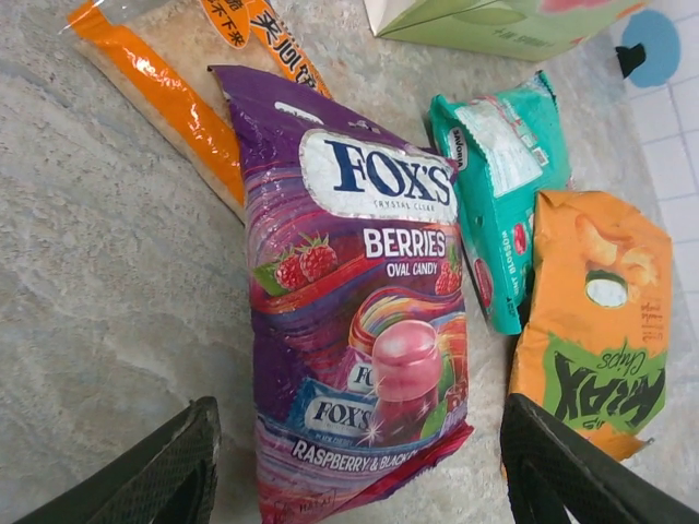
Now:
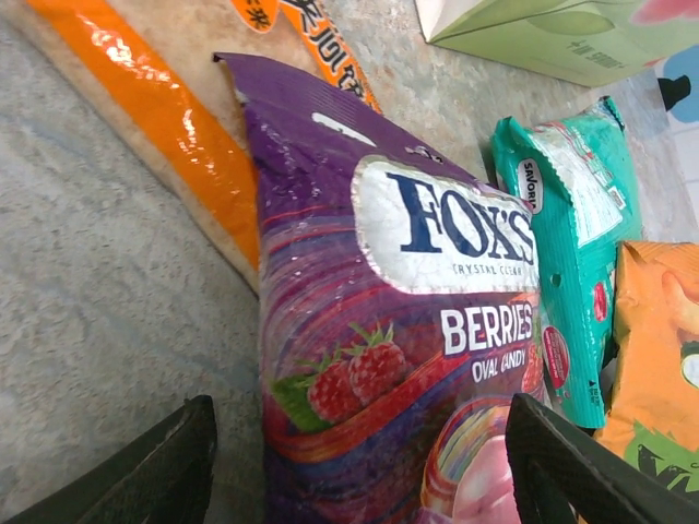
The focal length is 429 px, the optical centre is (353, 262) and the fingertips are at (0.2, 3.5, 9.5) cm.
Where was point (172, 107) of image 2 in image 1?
[183, 103]
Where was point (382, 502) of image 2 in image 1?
[323, 339]
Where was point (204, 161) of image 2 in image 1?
[206, 136]
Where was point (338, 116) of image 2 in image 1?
[294, 103]
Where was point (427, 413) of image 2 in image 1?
[353, 291]
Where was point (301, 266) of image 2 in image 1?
[268, 198]
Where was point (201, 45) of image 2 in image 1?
[199, 60]
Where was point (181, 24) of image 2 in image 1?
[186, 47]
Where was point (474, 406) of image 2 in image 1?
[389, 291]
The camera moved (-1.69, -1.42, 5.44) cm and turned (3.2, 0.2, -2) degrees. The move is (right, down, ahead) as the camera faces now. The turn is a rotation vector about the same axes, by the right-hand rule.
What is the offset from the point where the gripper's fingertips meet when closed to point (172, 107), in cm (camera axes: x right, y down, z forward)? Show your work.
Same point in image 1: (183, 103)
Lens distortion: small
Without the rotation = (183, 103) rotated by (-3.2, -0.2, 2) degrees = (190, 124)
Parallax in x = 190 - 172 = 18 px
Pixels from centre = 190 - 353 = -163 px
Depth = (focal length × move right - pixels from centre × move ahead) / parallax = (429 × (-1.69) - (-163) × 5.44) / 18 = (-725.01 - (-886.72)) / 18 = 161.71 / 18 = 9.0 cm
Right of the camera = (x - centre x) × depth / focal length = (172 - 353) × 9.0 / 429 = -3.8 cm
Down from the camera = (y - centre y) × depth / focal length = (107 - 262) × 9.0 / 429 = -3.3 cm
From the fingertips = (right, down, depth) - fingertips = (-3.8, -3.3, 9.0) - (0.2, 3.5, 9.5) = (-4.0, -6.8, -0.5) cm
Between the fingers? no
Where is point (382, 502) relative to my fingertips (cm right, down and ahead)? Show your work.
Same point in image 1: (323, 339)
Lens distortion: small
Without the rotation = (323, 339) rotated by (-3.2, -0.2, 2) degrees = (318, 363)
Parallax in y = 363 - 502 = -139 px
Pixels from centre = 363 - 262 = 101 px
Depth = (focal length × move down - pixels from centre × move ahead) / parallax = (429 × (-1.42) - 101 × 5.44) / (-139) = (-609.18 - 549.44) / (-139) = -1158.62 / (-139) = 8.3 cm
Right of the camera = (x - centre x) × depth / focal length = (382 - 353) × 8.3 / 429 = 0.6 cm
Down from the camera = (y - centre y) × depth / focal length = (502 - 262) × 8.3 / 429 = 4.6 cm
From the fingertips = (right, down, depth) - fingertips = (0.6, 4.6, 8.3) - (0.2, 3.5, 9.5) = (0.4, 1.1, -1.2) cm
Between the fingers? yes
